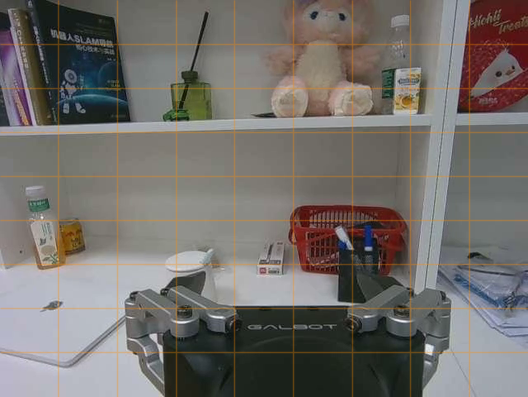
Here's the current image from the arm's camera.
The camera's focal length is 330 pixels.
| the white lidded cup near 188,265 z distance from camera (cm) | 58 |
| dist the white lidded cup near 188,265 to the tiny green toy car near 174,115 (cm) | 30 |
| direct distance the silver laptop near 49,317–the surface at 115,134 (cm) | 52 |
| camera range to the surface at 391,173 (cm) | 80 |
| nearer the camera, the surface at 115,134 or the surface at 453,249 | surface at 453,249 |
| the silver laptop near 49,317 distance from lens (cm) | 58 |
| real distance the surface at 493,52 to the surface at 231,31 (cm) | 57 |
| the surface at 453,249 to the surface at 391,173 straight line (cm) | 24 |
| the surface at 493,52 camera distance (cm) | 64 |
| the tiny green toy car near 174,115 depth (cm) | 65 |
